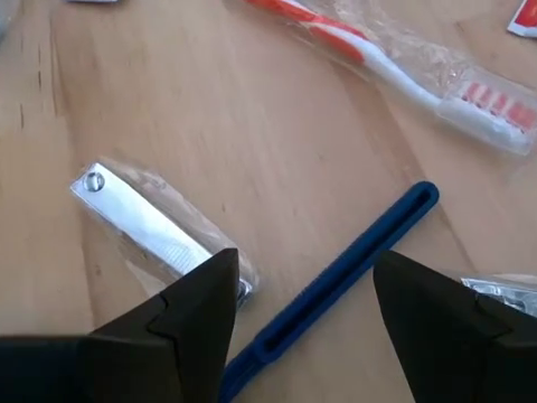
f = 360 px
> Give the fingertip-relative position of the thin blue handle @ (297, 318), gripper frame.
1) left: 3 mm / down: 24 mm / forward: 8 mm
2) left: 3 mm / up: 24 mm / forward: 8 mm
1) left: 3 mm / down: 24 mm / forward: 8 mm
